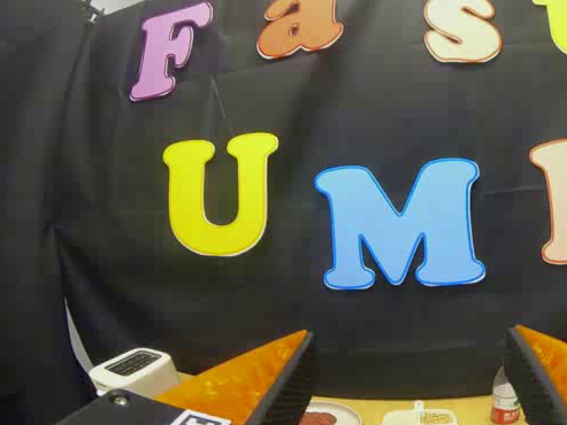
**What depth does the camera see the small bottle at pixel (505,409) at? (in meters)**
0.524

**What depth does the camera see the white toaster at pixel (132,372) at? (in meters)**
0.707

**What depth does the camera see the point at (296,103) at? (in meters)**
0.880

